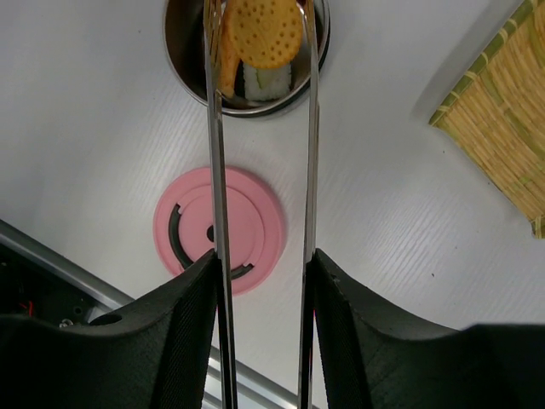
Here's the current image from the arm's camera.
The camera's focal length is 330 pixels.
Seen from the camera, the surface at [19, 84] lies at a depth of 32.7 centimetres.
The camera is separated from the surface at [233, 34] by 23.5 centimetres.
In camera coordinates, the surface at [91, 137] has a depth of 32.4 centimetres.
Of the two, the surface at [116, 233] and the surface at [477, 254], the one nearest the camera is the surface at [477, 254].
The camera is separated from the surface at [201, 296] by 10.2 centimetres.
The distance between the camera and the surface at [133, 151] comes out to 32.0 centimetres.
